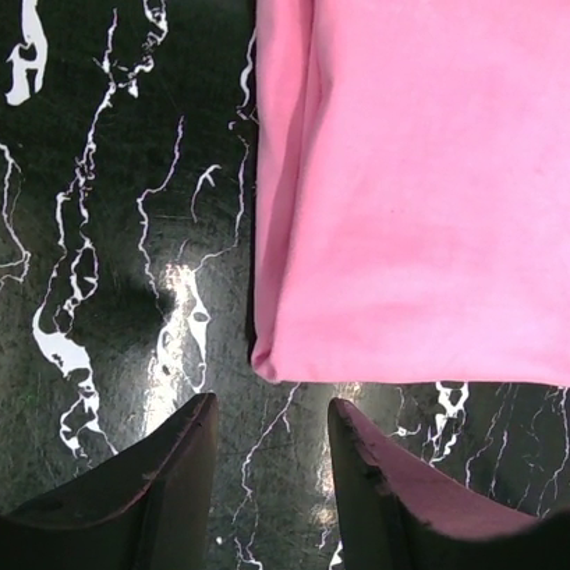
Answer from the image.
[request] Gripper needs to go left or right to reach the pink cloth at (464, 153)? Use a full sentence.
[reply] Compared with the jaws, the pink cloth at (464, 153) is off to the right.
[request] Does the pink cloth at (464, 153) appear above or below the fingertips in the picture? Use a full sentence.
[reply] The pink cloth at (464, 153) appears above the fingertips in the picture.
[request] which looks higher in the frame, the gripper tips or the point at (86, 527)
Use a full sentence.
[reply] In the frame, the gripper tips appear higher than the point at (86, 527).
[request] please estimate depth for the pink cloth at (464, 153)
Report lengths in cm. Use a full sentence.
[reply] The z-distance from the camera to the pink cloth at (464, 153) is 26.0 centimetres.
